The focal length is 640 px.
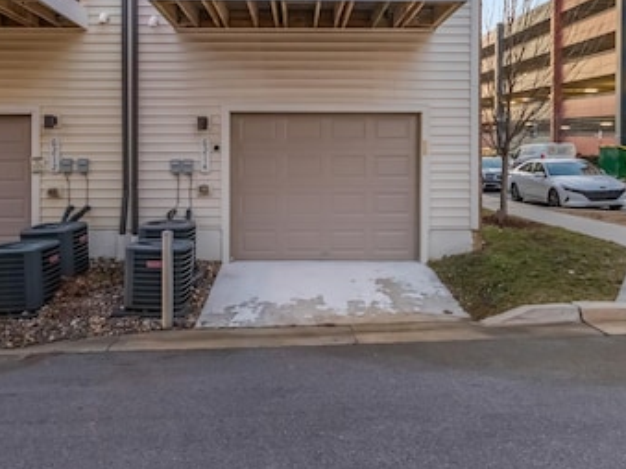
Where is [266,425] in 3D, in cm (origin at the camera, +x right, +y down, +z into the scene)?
(-30, 123, 427)

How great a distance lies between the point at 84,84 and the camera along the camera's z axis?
29.0ft

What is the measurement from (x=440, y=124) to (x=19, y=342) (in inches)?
238

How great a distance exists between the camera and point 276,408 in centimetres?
455

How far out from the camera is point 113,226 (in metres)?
9.10

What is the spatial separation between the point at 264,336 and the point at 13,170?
5033mm

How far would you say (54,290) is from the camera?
24.8 ft

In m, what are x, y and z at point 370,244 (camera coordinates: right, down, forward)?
(0.83, 0.13, 9.33)

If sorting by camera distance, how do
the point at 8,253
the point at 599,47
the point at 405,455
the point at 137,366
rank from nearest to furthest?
1. the point at 405,455
2. the point at 137,366
3. the point at 8,253
4. the point at 599,47

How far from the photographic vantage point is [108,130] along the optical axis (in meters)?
8.94

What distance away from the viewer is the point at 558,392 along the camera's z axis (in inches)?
189

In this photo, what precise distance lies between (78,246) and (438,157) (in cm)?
511

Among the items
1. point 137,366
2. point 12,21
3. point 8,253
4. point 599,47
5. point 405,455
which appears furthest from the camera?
point 599,47

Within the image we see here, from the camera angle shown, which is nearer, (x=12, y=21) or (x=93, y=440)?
(x=93, y=440)

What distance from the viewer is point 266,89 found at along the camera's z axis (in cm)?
889

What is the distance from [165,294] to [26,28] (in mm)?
4694

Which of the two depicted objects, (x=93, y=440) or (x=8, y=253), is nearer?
(x=93, y=440)

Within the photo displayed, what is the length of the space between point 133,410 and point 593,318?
4683 mm

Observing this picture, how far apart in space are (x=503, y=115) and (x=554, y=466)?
31.2 ft

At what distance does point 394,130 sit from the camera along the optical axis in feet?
30.0

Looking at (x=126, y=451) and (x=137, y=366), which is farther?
(x=137, y=366)

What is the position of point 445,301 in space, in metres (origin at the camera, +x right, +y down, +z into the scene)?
(1.56, 0.78, 7.63)

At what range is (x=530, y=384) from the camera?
4961mm
